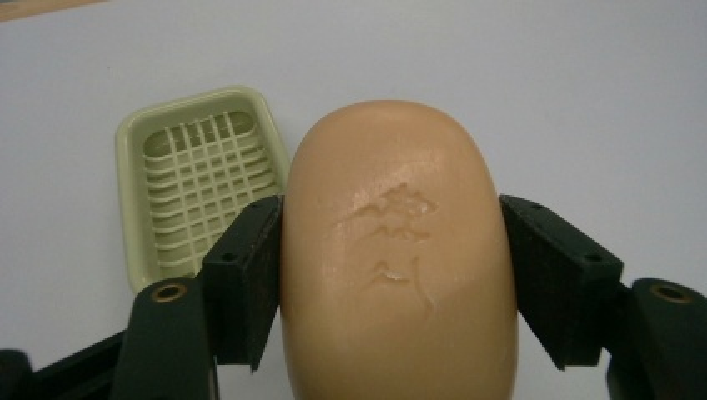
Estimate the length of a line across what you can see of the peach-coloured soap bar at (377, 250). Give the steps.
True size ~ 5.3 cm
Edges: (282, 250), (507, 250)
Size in the image = 507 - 282 = 225 px
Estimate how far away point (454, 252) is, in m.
0.078
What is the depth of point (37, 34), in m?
0.287
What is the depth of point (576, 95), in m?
0.265
